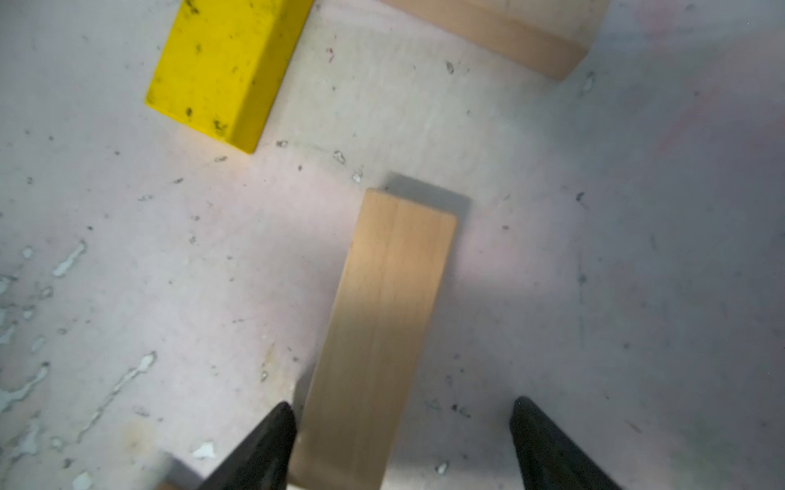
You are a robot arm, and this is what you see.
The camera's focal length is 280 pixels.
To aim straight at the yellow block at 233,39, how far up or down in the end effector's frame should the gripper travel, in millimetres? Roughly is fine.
105 mm up
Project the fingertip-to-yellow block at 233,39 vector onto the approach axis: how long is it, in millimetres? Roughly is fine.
42 mm
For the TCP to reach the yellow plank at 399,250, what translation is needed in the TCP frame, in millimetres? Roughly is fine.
1 mm to the right; 51 mm up; 12 mm forward
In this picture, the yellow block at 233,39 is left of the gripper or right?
Left
